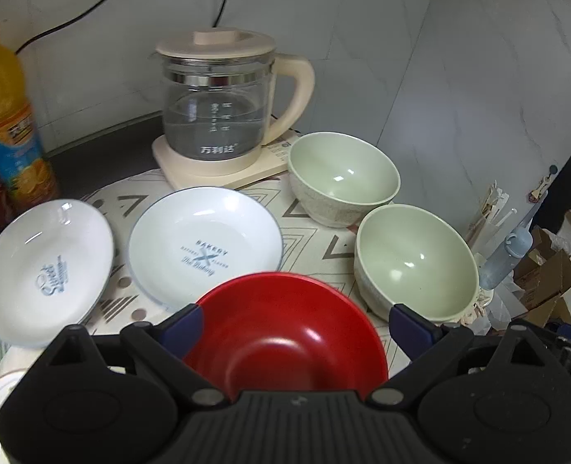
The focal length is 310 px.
Give me the range from the camera to the spot at (137,137). Report lengths in metres. Number only.

0.435

For the spot at (91,226) and the spot at (409,2), whose distance to the camera is larger?

spot at (409,2)

Work out whether the spot at (242,316) or the spot at (317,442) is the more distant one.

spot at (242,316)

The spot at (409,2) is how far from the spot at (137,137) in metres? Number only.

0.750

Straight-line distance, the spot at (91,226) to the spot at (299,182) in metres? Number only.

0.253

Quick one: the spot at (299,182) or the spot at (500,135), which is farther out from the camera?

spot at (500,135)

What is the direct line distance between the spot at (242,316) and the spot at (317,442) in metres? Number only.

0.220

